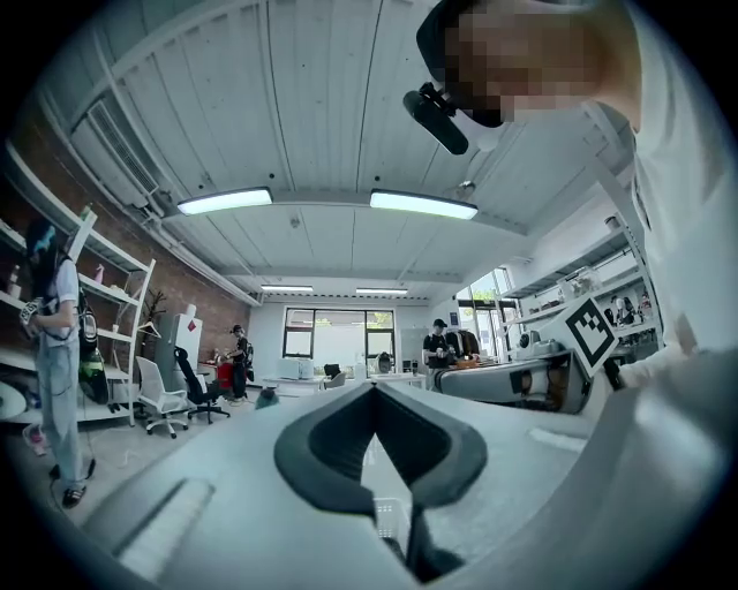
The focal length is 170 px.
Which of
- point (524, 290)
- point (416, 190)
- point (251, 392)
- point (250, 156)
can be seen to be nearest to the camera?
point (250, 156)

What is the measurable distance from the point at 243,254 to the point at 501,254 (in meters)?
5.00

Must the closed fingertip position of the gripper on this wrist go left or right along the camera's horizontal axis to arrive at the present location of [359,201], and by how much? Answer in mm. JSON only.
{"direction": "left", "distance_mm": 144}

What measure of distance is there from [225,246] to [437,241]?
3886mm

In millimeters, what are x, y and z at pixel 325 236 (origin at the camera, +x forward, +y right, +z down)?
(2697, -739, -964)

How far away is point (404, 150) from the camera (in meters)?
1.38

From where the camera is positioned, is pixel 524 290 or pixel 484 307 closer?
pixel 524 290

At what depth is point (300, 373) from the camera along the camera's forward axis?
203.1 cm

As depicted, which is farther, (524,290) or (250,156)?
(524,290)

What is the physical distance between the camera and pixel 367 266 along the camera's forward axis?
3651 millimetres

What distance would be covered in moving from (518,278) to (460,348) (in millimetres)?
5190

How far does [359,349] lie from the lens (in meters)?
5.30

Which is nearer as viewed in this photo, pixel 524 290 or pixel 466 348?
pixel 524 290

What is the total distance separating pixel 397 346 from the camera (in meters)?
5.20

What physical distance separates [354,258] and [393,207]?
177.6 centimetres

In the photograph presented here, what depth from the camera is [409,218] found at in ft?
7.61

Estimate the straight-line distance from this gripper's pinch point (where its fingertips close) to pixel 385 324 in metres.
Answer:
5.58

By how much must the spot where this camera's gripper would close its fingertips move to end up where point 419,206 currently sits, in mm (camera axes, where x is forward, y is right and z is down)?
(1533, 482, -972)

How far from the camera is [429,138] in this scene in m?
1.25

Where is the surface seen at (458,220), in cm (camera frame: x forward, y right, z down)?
(230.0, 128.2, -111.5)

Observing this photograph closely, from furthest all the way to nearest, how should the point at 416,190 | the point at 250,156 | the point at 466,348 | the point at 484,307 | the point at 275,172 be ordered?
the point at 484,307 → the point at 466,348 → the point at 416,190 → the point at 275,172 → the point at 250,156

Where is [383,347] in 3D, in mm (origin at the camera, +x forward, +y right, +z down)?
(5321, 378, 1613)

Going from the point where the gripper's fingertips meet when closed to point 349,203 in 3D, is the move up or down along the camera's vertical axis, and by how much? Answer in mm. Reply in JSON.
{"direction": "up", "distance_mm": 1077}

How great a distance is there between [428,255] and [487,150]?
2260 millimetres

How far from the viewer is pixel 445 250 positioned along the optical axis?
10.111 feet

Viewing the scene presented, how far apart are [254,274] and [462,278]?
16.061 feet

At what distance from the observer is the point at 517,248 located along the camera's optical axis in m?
2.56
